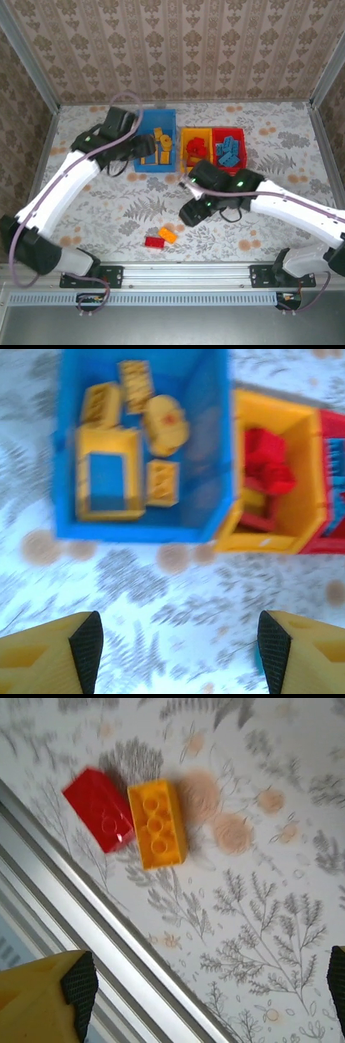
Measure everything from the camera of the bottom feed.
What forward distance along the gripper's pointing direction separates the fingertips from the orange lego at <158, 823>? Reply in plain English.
Only counting the approach direction, the orange lego at <158, 823> is forward of the fingertip plane by 160 millimetres.

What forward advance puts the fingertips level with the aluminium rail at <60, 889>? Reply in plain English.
To be level with the aluminium rail at <60, 889>, the gripper must still advance 180 millimetres.

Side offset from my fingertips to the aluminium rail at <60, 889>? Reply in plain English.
Centering the tool tip on the aluminium rail at <60, 889> calls for a sideways translation of 131 millimetres to the left.

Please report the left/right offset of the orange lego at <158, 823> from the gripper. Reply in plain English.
The left/right displacement of the orange lego at <158, 823> relative to the tool tip is 36 millimetres to the left.

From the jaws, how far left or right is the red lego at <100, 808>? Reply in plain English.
Laterally, the red lego at <100, 808> lies away from the gripper tips by 83 millimetres to the left.

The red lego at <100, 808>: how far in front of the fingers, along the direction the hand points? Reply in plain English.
The axial distance from the jaws to the red lego at <100, 808> is 174 millimetres.

